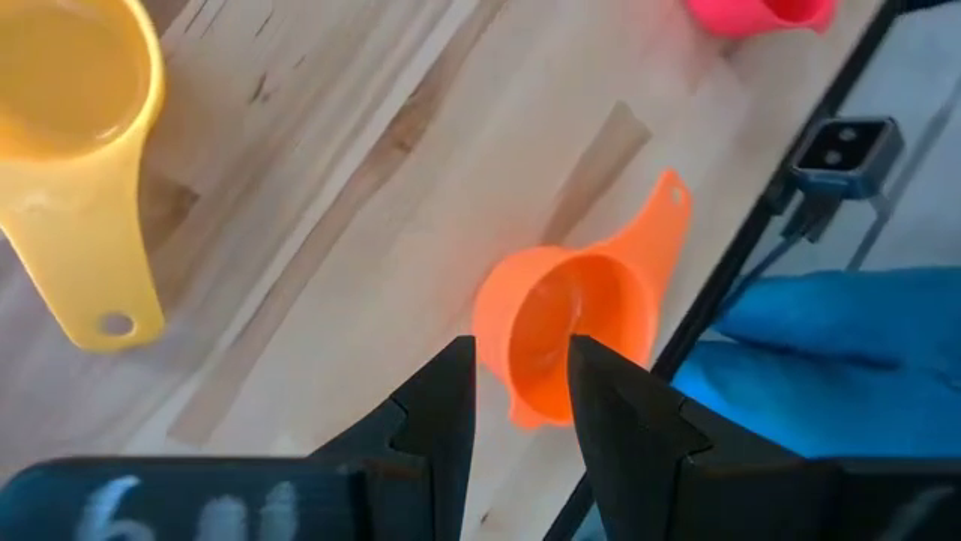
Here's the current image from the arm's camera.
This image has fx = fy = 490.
In tool terms, how much left/right and up/down until the tool tip points at the handle @ 68,217? Report lengths in inches. A rough figure will do.
6 to the left and 1 up
How far must I push the gripper forward so the fingertips line up with the handle @ 68,217? Report lengths in inches. A rough figure will do. Just the number.
2
How much space is there between your fingertips and the orange cup @ 559,292? Report lengths in inches. A rough figure will do. Just the number.
7
In the gripper's own coordinates, how far up or down is the yellow measuring cup @ 81,60 from its approach axis? Report lengths in inches. A rough figure will do.
3 up
Left/right offset of the yellow measuring cup @ 81,60 with respect to the end effector? Report lengths in inches. A rough figure will do.
6 to the left
tcp to the yellow measuring cup @ 81,60 along the approach axis, how far
Report lengths in inches. A rough figure will do. Just the number.
4
